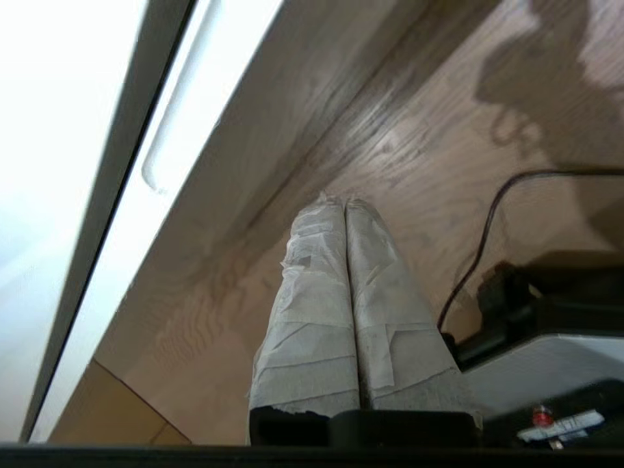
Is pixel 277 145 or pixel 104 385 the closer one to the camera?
pixel 277 145

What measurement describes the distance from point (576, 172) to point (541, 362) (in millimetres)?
291

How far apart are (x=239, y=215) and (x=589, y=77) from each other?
0.715m

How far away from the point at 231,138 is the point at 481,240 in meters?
0.539

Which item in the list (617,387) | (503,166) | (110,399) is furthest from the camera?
(110,399)

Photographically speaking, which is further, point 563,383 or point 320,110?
point 320,110

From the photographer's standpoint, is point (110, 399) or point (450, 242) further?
point (110, 399)

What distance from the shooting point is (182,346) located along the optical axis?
1.447 metres

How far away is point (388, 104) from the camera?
70.8cm

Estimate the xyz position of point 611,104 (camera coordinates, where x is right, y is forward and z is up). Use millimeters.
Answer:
(408, 573, 177)

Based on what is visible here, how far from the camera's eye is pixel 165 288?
4.291 ft

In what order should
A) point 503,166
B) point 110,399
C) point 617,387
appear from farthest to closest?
point 110,399 > point 503,166 > point 617,387

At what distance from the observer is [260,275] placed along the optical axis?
3.524 feet

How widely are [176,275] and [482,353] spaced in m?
0.903

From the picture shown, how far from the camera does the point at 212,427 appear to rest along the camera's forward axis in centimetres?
169.6

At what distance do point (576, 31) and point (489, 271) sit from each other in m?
0.409

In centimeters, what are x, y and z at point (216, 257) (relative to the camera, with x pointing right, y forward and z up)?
(-25.4, 111.6, -6.1)

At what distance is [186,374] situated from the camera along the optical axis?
1546 millimetres

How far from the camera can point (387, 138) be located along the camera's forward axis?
2.416ft

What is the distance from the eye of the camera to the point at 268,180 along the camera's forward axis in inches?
35.65

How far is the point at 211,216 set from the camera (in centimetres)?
104.3

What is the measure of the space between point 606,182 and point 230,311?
944 millimetres

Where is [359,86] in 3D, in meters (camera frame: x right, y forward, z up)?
(0.080, 0.714, 0.251)
